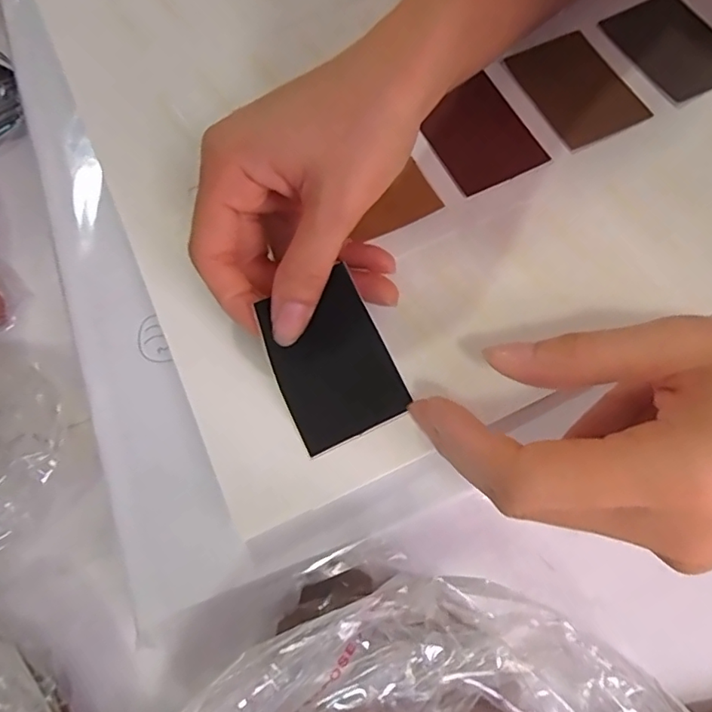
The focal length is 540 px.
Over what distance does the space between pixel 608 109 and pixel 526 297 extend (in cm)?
11.7

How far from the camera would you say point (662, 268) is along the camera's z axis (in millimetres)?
247

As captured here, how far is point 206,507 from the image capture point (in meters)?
0.24

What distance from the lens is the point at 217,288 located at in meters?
0.22

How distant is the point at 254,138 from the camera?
7.92 inches

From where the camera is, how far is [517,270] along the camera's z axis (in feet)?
0.83

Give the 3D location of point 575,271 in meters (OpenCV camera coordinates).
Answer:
(0.101, -0.039, 0.251)

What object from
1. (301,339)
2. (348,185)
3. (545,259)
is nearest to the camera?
(348,185)

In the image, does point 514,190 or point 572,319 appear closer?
point 572,319

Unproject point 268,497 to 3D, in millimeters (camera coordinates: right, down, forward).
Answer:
(-34, 55, 213)

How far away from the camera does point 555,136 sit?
27.4 cm

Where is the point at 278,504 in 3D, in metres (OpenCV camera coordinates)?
(-0.030, 0.058, 0.212)

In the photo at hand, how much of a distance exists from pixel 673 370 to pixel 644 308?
8.1 cm

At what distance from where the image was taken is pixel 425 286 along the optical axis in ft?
0.82

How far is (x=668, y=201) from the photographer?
0.26 m

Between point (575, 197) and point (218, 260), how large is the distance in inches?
6.83

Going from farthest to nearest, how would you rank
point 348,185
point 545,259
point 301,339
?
point 545,259, point 301,339, point 348,185

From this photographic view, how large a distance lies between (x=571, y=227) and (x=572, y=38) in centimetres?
12.0

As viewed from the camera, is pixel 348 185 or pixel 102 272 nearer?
pixel 348 185

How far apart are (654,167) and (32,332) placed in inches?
13.19

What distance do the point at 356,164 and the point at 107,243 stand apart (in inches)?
6.08

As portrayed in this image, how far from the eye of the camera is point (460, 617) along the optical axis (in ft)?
0.57

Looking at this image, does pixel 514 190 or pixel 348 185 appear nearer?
pixel 348 185
